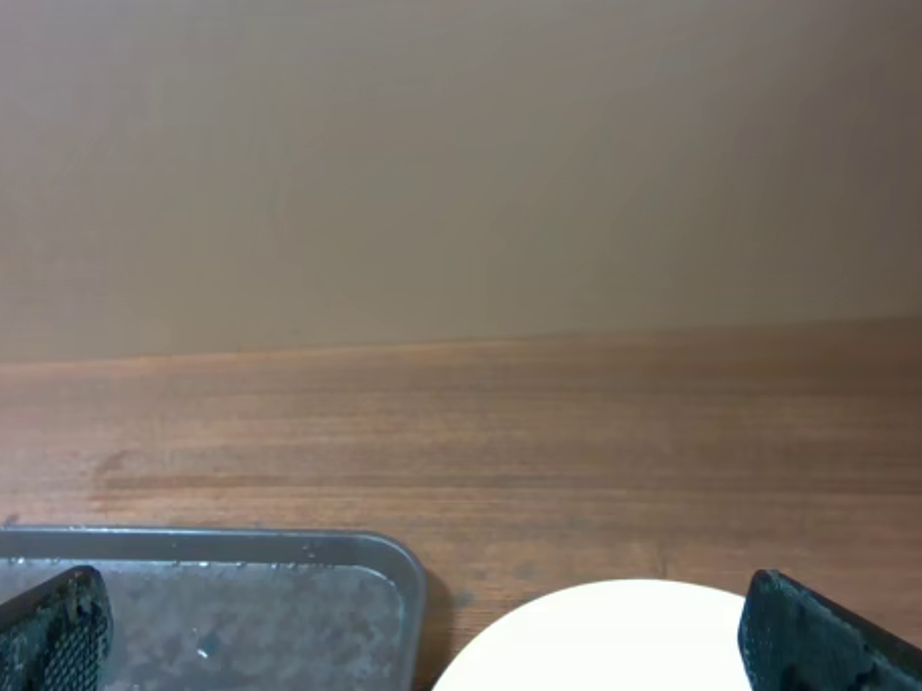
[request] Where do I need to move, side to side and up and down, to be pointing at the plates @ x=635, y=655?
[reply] Right: 8.9 cm, down: 16.1 cm
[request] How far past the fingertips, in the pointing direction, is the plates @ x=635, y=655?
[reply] 13.1 cm
